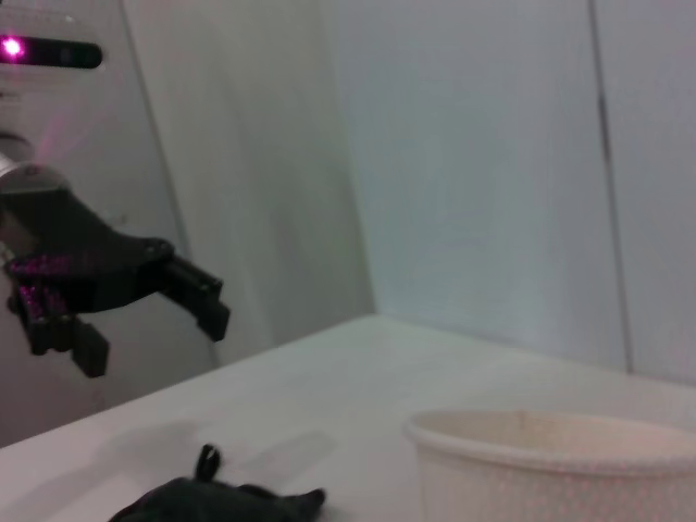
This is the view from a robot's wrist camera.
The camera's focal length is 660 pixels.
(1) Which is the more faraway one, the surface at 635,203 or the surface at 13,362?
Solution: surface at 13,362
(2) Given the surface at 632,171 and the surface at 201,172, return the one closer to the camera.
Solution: surface at 632,171
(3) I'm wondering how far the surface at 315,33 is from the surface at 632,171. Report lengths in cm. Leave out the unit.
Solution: 72
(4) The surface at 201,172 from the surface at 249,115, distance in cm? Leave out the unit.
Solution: 30
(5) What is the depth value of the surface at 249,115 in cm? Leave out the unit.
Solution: 129
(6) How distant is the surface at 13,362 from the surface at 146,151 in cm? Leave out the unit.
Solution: 68
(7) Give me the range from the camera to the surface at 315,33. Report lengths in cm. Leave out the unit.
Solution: 109
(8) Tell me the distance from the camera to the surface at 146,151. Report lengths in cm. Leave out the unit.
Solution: 138
